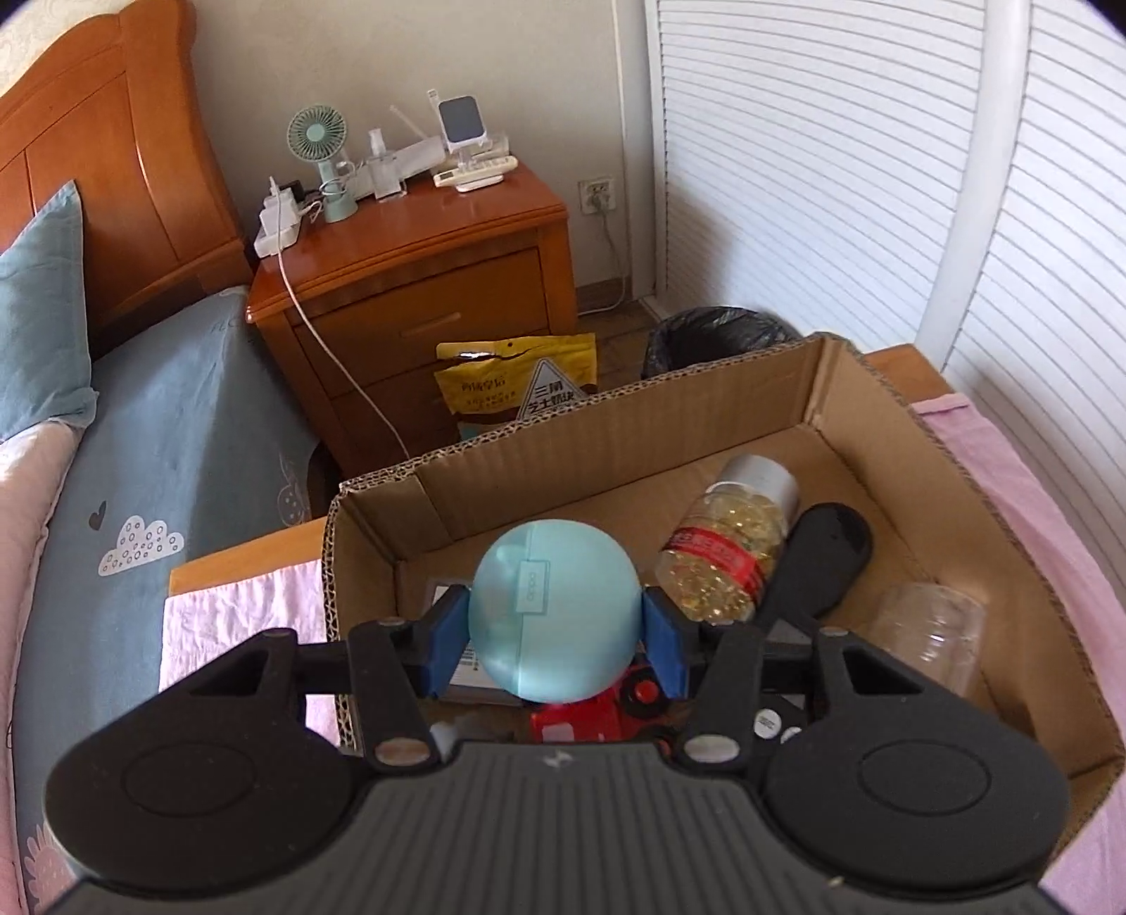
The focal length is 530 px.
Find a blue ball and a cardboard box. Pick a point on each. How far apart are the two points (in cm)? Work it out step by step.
Blue ball: at (557, 589), depth ≈ 13.4 cm
Cardboard box: at (619, 462), depth ≈ 24.9 cm
Difference across the image ≈ 4.6 cm
Depth difference = 24.9 - 13.4 = 11.5 cm
Total distance = √(difference across the image² + depth difference²) = √(4.6² + 11.5²) = 12.4 cm
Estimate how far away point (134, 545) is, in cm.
40.3
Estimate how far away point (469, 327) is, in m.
0.77
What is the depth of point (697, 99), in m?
0.76
